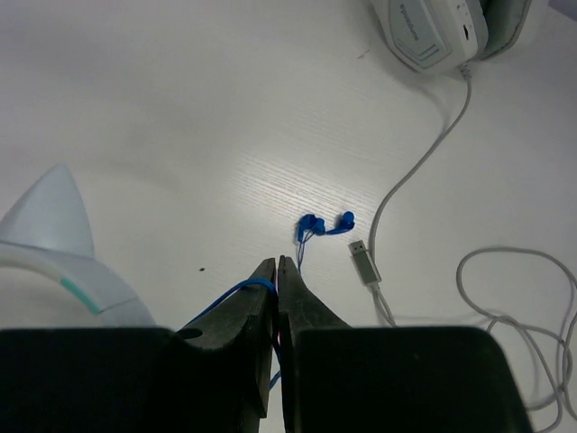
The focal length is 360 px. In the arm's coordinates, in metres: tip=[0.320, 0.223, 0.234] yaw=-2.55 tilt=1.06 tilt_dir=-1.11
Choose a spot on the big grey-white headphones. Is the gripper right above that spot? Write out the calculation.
Big grey-white headphones: pixel (433, 31)
Spot straight below the gripper: (238, 274)
Offset right in the picture ≈ 0.178 m
Offset up in the picture ≈ 0.232 m
Picture right, in the arm's axes = (cos(yaw), sin(yaw)) = (cos(-2.55), sin(-2.55)) = (-0.830, -0.558)
Picture up, in the arm's axes = (-sin(yaw), cos(yaw)) = (0.558, -0.830)
Move = offset right × picture right + offset up × picture up = 0.178 × (-0.830, -0.558) + 0.232 × (0.558, -0.830) = (-0.018, -0.292) m
Target = tip + move = (0.320, 0.223) + (-0.018, -0.292) = (0.302, -0.069) m
Length of the move = √((-0.018)² + (-0.292)²) = 0.293 m
Lined up (within 0.02 m)? 0.293 ≥ 0.02, so no
